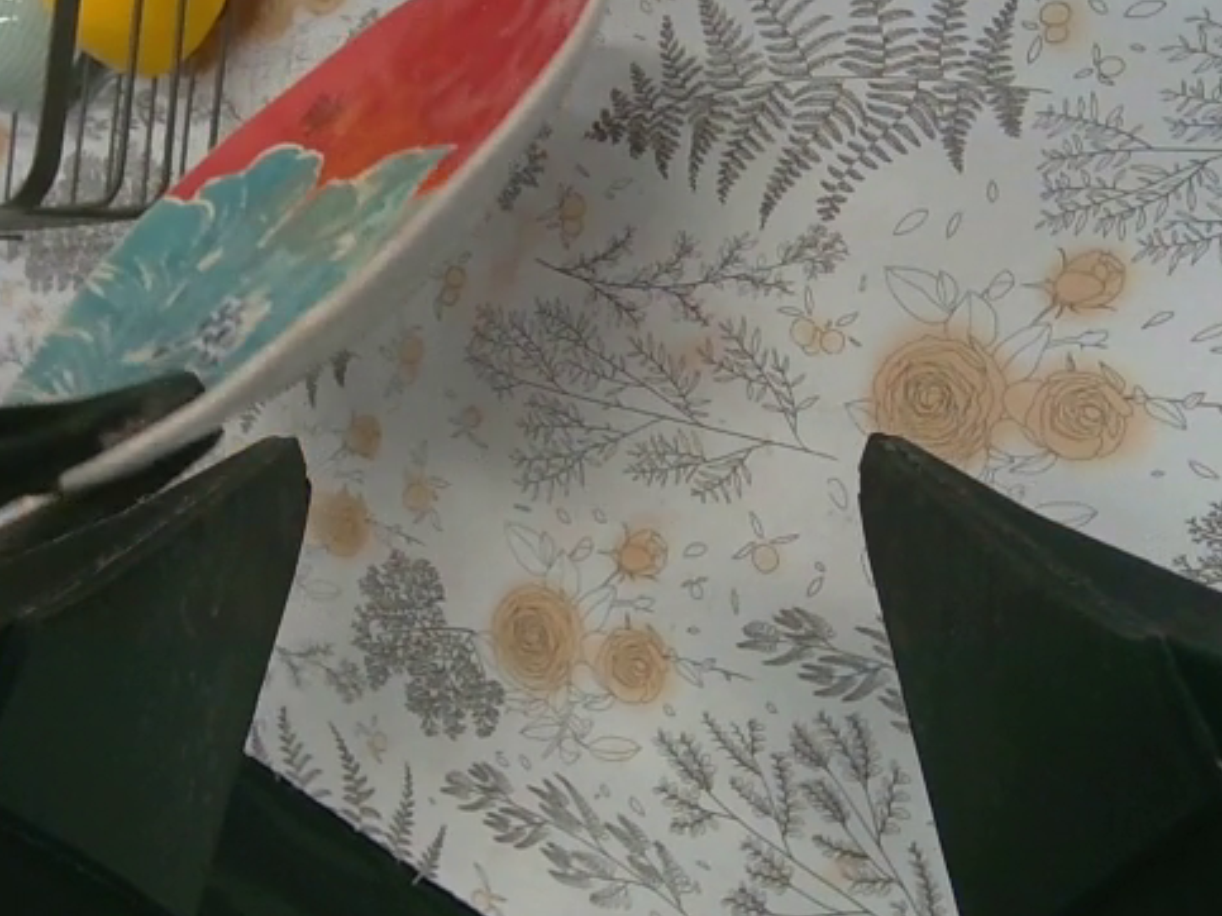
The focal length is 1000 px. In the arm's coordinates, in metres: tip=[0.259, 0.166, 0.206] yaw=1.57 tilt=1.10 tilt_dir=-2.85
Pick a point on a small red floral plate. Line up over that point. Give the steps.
Small red floral plate: at (304, 226)
Where the gripper would land: (890, 473)
Offset right in the picture ≈ -0.130 m
Offset up in the picture ≈ 0.068 m
Picture right, in the arm's axes = (cos(yaw), sin(yaw)) = (cos(1.57), sin(1.57)) = (0.001, 1.000)
Picture up, in the arm's axes = (-sin(yaw), cos(yaw)) = (-1.000, 0.001)
Move = offset right × picture right + offset up × picture up = -0.130 × (0.001, 1.000) + 0.068 × (-1.000, 0.001) = (-0.068, -0.130) m
Goal = tip + move = (0.259, 0.166) + (-0.068, -0.130) = (0.191, 0.036) m
Length of the move = √((-0.068)² + (-0.130)²) = 0.147 m
Lined up to begin with (within 0.02 m)? 0.147 ≥ 0.02, so no
